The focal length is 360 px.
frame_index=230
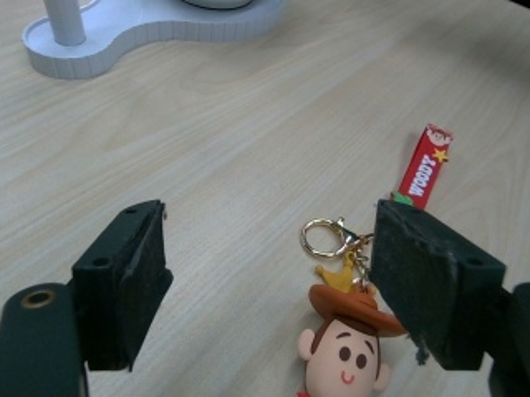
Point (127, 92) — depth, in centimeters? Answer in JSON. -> {"value_cm": 22.8}
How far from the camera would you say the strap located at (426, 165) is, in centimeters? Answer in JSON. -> {"value_cm": 22.0}
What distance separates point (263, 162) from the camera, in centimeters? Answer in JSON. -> {"value_cm": 21.2}
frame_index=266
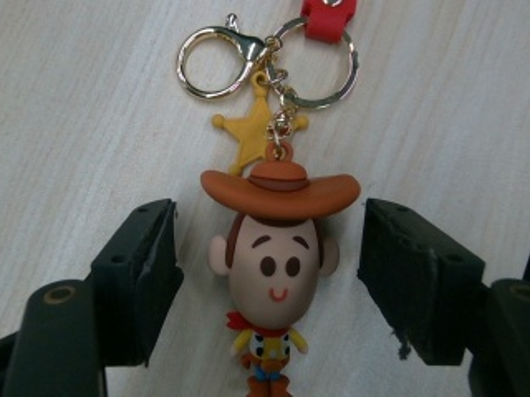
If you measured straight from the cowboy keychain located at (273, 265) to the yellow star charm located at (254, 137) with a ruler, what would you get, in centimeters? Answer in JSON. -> {"value_cm": 4.0}
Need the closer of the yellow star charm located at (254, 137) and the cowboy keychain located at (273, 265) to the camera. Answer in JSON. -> {"value": "cowboy keychain"}
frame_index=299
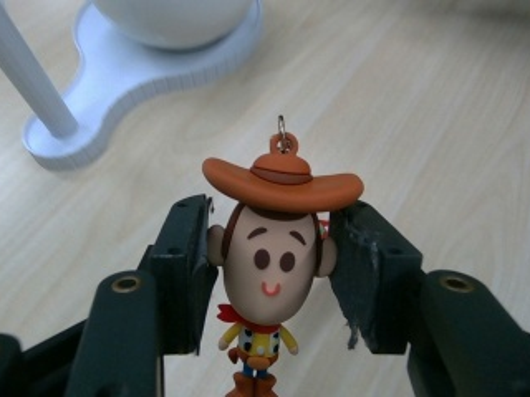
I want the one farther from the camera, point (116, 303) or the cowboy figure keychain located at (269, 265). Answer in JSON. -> {"value": "cowboy figure keychain located at (269, 265)"}
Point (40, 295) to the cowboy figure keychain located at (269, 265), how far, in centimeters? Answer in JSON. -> {"value_cm": 17.5}
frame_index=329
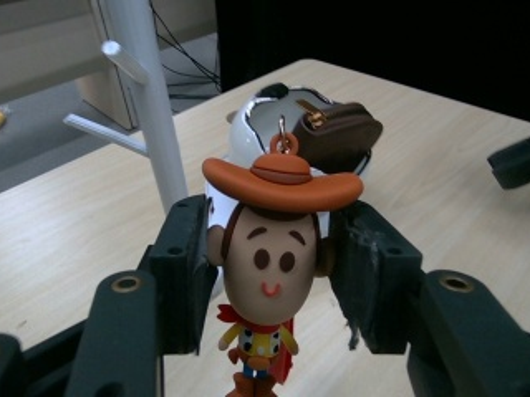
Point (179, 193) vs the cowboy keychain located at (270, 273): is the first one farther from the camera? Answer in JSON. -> {"value": true}
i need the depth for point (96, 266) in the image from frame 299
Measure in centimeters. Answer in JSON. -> {"value_cm": 20.7}
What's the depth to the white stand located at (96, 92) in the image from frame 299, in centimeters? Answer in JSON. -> {"value_cm": 26.2}
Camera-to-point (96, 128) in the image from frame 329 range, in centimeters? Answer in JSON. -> {"value_cm": 21.0}
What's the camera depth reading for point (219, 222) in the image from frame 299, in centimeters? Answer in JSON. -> {"value_cm": 22.2}
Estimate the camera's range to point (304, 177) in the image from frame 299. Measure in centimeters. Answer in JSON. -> {"value_cm": 9.1}
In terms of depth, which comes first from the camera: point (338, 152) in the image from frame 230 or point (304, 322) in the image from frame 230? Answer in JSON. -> {"value": "point (304, 322) in the image from frame 230"}
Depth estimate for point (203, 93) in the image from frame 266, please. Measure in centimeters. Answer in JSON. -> {"value_cm": 10.9}
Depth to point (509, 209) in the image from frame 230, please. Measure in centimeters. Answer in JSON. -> {"value_cm": 22.6}
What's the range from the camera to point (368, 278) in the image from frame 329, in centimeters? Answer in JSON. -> {"value_cm": 7.9}
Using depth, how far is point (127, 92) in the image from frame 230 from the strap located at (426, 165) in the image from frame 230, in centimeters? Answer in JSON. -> {"value_cm": 19.2}
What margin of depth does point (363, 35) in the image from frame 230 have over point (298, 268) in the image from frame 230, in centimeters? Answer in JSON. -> {"value_cm": 16.6}
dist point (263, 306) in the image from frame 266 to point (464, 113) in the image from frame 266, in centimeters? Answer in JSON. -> {"value_cm": 8.9}
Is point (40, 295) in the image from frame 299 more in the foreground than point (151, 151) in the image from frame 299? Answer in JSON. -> {"value": true}
